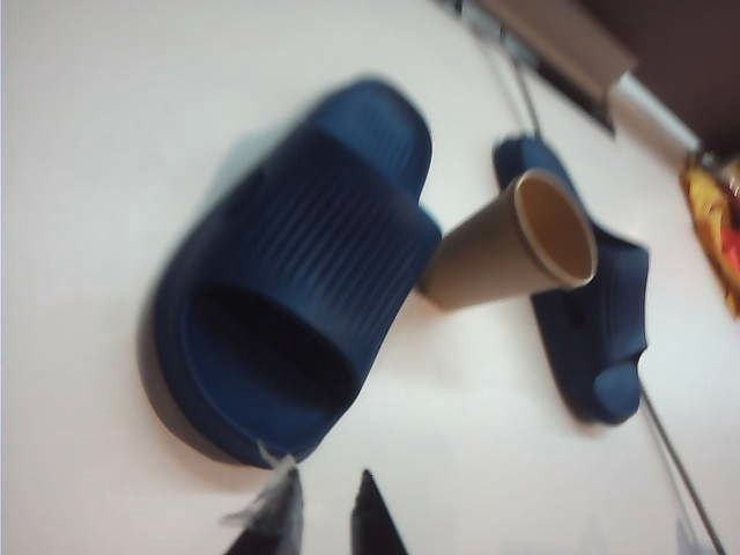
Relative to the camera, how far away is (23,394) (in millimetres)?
208

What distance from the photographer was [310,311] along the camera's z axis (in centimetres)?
24.2

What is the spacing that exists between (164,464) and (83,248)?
105mm

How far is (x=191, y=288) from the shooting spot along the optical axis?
0.238m

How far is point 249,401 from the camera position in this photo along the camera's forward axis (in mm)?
241

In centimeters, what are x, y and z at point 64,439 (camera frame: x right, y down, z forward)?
(-12.7, 6.5, 21.2)

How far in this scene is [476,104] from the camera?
1.698ft

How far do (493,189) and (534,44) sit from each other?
292mm

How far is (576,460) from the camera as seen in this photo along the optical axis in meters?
0.423

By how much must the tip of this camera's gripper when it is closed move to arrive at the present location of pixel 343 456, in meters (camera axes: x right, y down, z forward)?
(-0.010, 0.060, 0.195)

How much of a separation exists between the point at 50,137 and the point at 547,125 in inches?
19.99

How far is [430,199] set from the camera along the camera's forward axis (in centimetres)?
41.9

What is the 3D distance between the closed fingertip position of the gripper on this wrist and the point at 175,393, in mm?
156

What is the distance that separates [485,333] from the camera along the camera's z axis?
1.324 ft

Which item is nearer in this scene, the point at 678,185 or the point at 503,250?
the point at 503,250

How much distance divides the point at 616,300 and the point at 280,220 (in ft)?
0.980

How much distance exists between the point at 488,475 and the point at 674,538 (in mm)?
253

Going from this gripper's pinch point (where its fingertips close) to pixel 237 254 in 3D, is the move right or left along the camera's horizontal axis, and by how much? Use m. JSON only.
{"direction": "left", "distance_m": 0.056}

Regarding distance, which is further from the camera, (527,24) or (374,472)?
(527,24)

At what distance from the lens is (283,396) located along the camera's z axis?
25.4 cm

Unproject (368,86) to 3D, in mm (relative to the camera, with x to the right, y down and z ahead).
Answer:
(-8, -135, 369)

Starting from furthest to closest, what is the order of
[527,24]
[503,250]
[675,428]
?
[527,24], [675,428], [503,250]

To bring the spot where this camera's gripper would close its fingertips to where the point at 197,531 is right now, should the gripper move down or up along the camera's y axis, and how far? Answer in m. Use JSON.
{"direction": "down", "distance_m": 0.073}

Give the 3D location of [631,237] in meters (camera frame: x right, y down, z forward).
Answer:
(0.309, -0.051, 0.646)

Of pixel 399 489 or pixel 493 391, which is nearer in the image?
pixel 399 489

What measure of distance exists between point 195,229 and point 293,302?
77 millimetres

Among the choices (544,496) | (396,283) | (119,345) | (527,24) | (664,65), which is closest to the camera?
(119,345)
